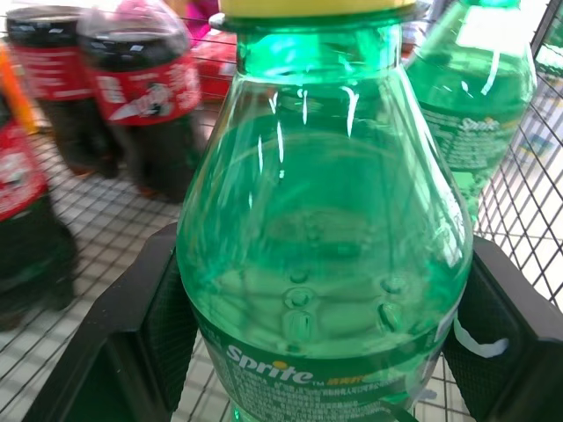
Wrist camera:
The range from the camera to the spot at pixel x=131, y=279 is 2.5in.
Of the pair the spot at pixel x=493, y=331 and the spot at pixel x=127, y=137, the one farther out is the spot at pixel x=127, y=137.
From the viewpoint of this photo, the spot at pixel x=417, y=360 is 2.4in away.
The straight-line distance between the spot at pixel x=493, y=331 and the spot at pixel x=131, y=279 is 2.7in.
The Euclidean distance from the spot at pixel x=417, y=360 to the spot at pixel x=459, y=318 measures 0.7in.
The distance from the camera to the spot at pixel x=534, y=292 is 2.5in.
